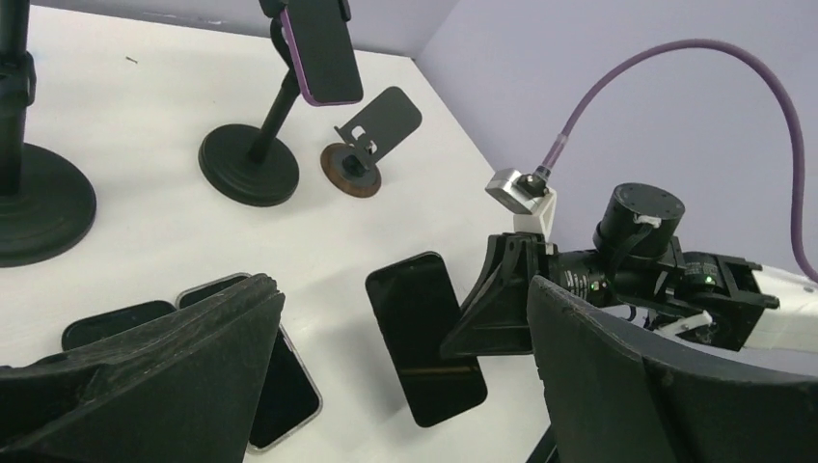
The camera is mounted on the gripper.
**Question:** In a photo editor, should I drag the dark phone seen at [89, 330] right or left to bring it horizontally closer to the black cylindrical motor housing? Return JSON.
**Answer:** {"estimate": "right"}

**Question:** After a vertical flip of this frame, where would the dark phone appear: right or left? Return JSON.
**Answer:** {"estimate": "left"}

**Question:** If a printer prints this photo starting from its top edge, which of the dark phone or the black cylindrical motor housing gets printed first? Return JSON.
**Answer:** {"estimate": "the black cylindrical motor housing"}

**Question:** Should an alarm that triggers when the black cylindrical motor housing is right of the gripper in the camera view stay silent? Return JSON.
**Answer:** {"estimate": "no"}

